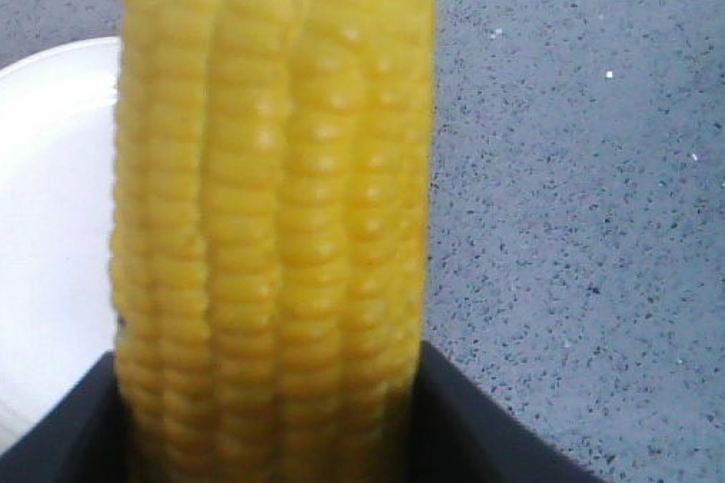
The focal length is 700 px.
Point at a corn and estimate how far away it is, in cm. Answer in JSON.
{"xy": [275, 110], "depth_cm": 8.6}
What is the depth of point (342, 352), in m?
0.093
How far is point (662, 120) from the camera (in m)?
0.345
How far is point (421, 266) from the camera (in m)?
0.100
